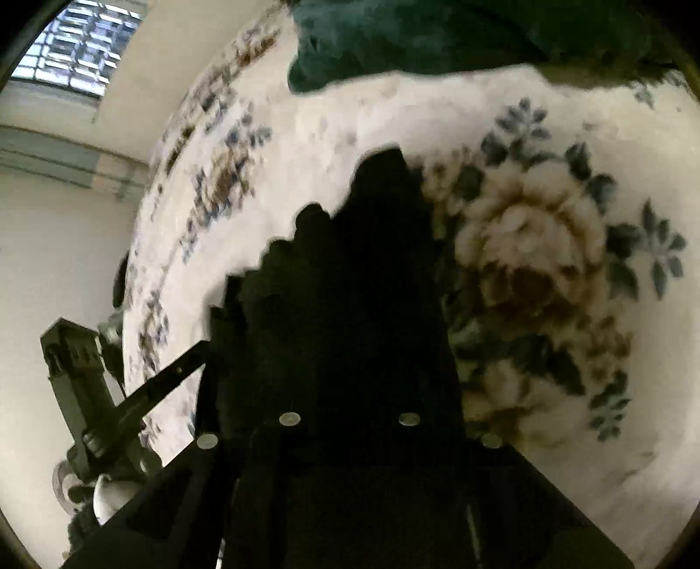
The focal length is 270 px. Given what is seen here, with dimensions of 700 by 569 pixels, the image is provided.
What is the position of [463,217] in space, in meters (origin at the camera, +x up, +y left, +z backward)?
(0.048, -0.071, -0.153)

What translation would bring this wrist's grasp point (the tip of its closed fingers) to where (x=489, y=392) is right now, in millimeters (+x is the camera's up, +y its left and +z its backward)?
(-21, -81, -7)

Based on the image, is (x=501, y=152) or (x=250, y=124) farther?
(x=250, y=124)

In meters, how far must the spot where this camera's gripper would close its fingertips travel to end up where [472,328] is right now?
0.076

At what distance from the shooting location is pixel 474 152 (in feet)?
0.486

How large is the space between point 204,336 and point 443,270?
0.983ft

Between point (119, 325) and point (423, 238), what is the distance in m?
1.860

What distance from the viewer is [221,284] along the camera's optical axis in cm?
30.3

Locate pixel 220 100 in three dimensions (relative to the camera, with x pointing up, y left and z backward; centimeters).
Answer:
(43.2, 28.5, -43.2)

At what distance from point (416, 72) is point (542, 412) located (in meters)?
0.282

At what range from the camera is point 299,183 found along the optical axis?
0.806ft

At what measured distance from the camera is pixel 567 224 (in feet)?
0.370

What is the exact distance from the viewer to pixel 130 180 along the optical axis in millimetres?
1337

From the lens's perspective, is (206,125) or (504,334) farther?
(206,125)

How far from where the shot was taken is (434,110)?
167mm

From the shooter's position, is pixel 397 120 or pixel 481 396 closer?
pixel 481 396

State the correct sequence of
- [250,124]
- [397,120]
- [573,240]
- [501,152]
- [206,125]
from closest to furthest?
[573,240]
[501,152]
[397,120]
[250,124]
[206,125]

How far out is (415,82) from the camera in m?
0.180

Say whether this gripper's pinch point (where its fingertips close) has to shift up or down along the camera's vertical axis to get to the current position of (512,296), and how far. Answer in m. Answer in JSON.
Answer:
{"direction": "up", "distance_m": 0.036}

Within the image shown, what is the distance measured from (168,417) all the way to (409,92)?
0.586 m

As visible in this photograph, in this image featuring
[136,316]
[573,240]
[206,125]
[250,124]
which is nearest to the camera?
[573,240]

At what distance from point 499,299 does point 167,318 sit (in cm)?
48.1

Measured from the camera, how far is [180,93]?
919 millimetres

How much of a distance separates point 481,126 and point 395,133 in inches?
2.77

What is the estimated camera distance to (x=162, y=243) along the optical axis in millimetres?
462

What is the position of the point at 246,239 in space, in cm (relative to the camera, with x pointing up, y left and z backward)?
(6.3, 11.6, -28.4)

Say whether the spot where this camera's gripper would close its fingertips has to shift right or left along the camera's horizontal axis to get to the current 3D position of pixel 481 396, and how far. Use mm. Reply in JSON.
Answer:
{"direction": "right", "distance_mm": 78}
